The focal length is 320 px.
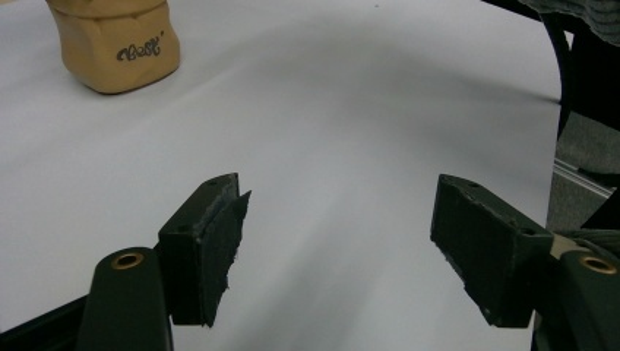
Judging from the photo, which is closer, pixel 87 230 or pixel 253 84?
pixel 87 230

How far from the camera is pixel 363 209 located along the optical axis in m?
0.217

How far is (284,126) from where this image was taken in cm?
25.5

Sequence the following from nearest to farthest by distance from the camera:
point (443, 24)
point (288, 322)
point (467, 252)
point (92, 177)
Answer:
1. point (467, 252)
2. point (288, 322)
3. point (92, 177)
4. point (443, 24)

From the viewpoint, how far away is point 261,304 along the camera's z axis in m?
0.170

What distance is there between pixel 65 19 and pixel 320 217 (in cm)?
21.6

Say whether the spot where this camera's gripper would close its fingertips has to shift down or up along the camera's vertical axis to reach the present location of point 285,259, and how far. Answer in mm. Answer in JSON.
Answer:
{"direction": "down", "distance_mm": 42}

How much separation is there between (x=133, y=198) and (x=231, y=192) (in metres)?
0.136

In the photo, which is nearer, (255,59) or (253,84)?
(253,84)

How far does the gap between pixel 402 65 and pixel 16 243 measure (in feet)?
1.122

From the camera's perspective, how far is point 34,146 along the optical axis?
21.0cm

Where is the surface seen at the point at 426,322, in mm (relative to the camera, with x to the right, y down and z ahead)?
(65, 82, 176)

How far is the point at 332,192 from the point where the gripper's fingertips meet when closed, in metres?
0.109

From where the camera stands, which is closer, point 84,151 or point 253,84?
point 84,151

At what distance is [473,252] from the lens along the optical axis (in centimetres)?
8.1

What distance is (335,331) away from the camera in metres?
0.167

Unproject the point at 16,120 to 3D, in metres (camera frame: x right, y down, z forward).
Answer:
(-0.205, -0.039, 0.220)

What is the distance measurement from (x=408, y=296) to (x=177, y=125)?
19.9 cm

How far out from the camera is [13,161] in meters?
0.201

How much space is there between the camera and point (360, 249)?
0.650 feet

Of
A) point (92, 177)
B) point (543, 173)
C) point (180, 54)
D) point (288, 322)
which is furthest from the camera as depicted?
point (180, 54)

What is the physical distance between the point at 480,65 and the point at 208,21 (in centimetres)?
30.5

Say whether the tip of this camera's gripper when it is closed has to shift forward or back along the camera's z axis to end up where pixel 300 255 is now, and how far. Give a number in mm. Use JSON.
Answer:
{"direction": "forward", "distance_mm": 77}

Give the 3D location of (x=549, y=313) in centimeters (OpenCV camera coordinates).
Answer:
(4.9, 2.8, 6.5)

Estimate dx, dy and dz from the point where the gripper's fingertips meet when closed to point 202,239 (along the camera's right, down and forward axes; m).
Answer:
(-0.033, 0.006, -0.044)

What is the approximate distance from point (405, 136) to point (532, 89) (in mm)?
188

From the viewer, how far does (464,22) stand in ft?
1.375
